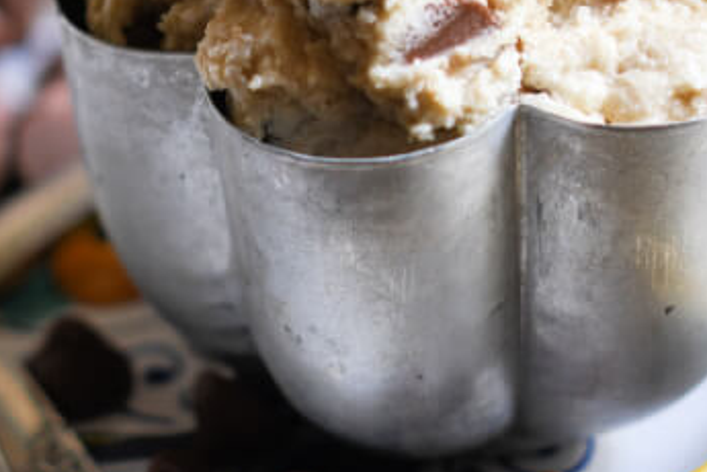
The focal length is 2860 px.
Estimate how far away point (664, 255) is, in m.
0.28
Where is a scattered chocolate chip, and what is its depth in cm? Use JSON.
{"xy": [80, 370], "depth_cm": 31.8}
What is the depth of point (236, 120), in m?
0.28
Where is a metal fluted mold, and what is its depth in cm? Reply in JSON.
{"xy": [439, 253], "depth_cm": 27.9}
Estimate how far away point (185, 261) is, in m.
0.30
